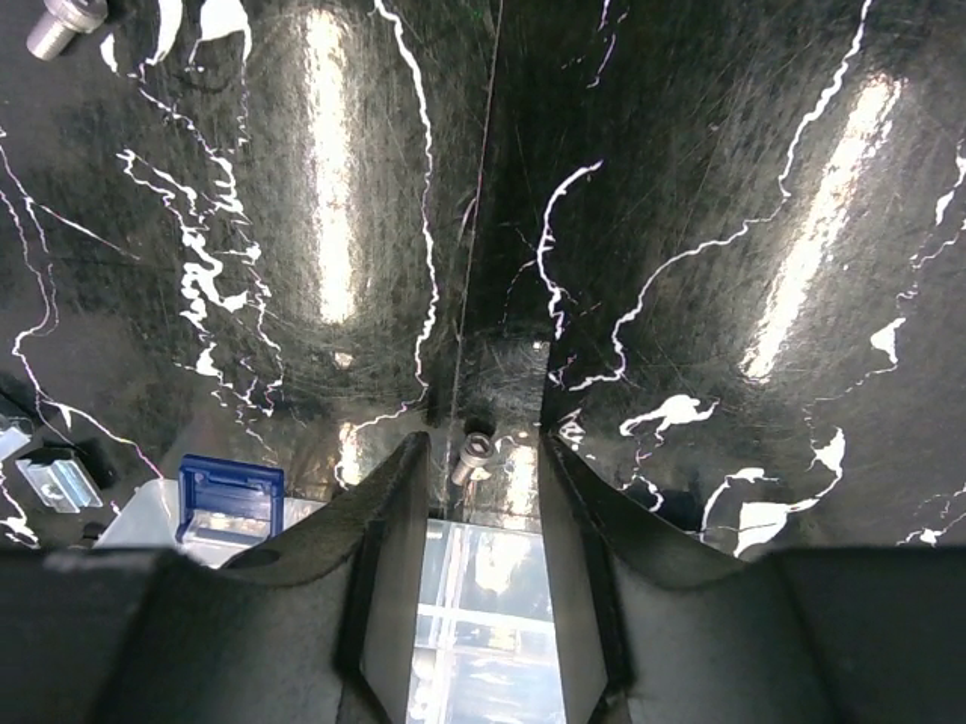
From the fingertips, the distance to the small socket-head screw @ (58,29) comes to 4.7 inches.
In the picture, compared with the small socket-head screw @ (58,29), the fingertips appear lower.
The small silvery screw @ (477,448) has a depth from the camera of 6.2 inches.
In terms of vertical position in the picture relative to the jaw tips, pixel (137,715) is further down.
